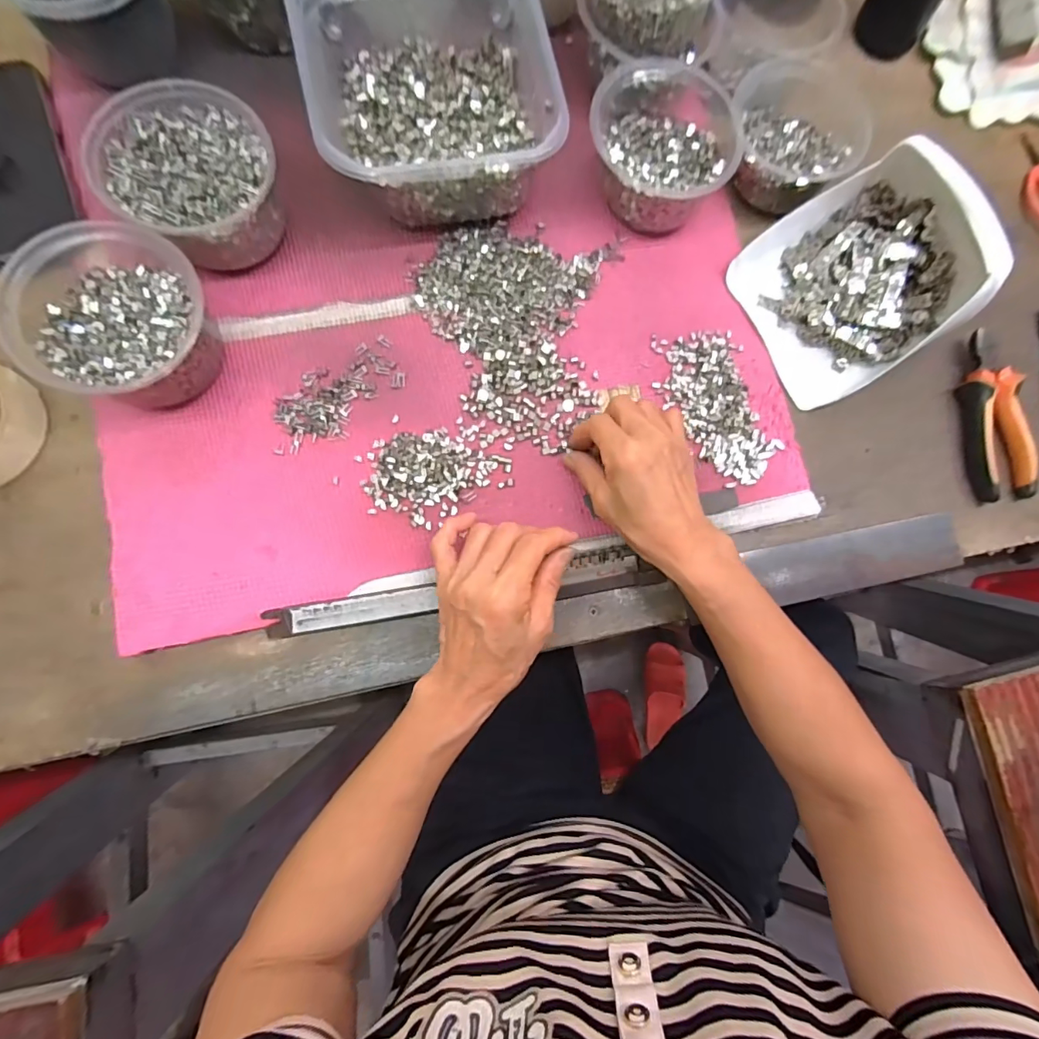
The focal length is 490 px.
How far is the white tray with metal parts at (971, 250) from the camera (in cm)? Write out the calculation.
Edges: (762, 342), (987, 197)
Physical size ~ 21.8 cm
Size in the image = sqrt((987 - 762)**2 + (342 - 197)**2) = 268 px
Depth = focal length * physical size / size in the image = 490 * 21.8 / 268 = 39.9 cm
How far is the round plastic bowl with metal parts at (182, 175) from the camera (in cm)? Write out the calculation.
Edges: (82, 171), (276, 171)
Physical size ~ 14.1 cm
Size in the image = 276 - 82 = 194 px
Depth = focal length * physical size / size in the image = 490 * 14.1 / 194 = 35.6 cm
